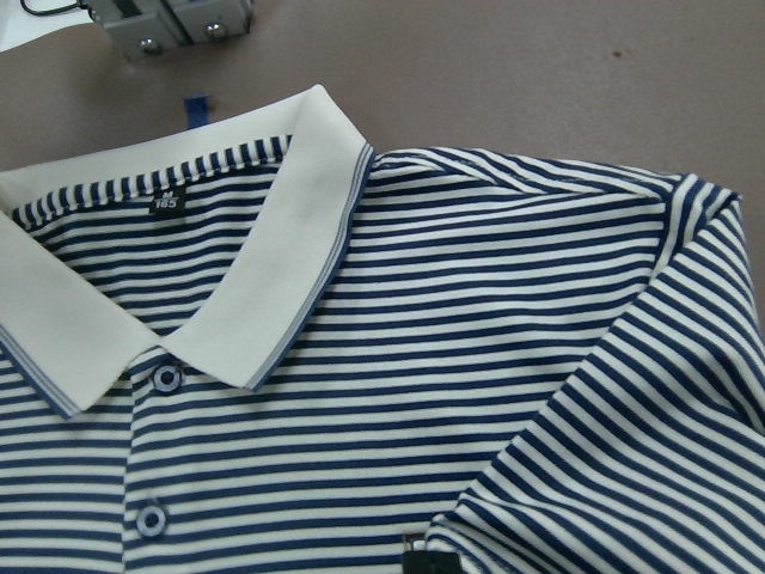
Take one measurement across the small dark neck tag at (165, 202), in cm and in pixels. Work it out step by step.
Real size ≈ 1.4 cm
Edges: (151, 202), (184, 202)
Size in the image = 184 - 151 = 33 px
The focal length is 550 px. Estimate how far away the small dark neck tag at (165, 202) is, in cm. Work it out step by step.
Depth = focal length · real size / size in the image = 550 · 1.4 / 33 = 23.3 cm
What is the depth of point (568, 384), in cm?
18.1
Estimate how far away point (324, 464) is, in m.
0.196
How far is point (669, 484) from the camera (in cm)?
17.0
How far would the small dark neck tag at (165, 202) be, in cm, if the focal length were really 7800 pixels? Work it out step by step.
Depth = focal length · real size / size in the image = 7800 · 1.4 / 33 = 330.9 cm
